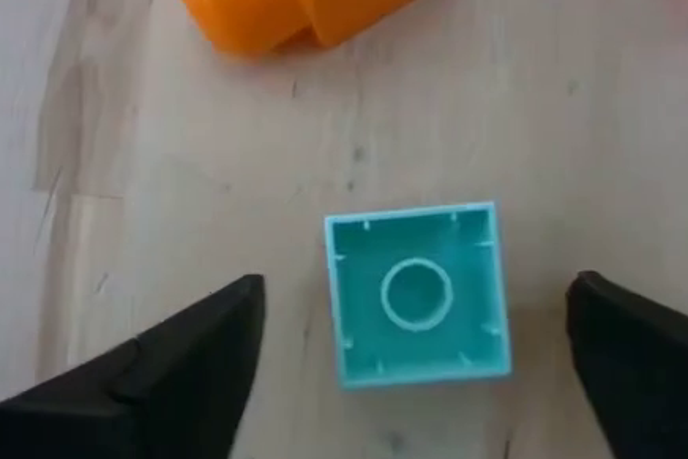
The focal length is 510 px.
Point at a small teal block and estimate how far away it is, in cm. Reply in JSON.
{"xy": [414, 259], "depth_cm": 9.5}
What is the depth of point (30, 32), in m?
0.124
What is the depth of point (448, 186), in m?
0.119
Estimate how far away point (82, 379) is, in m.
0.063
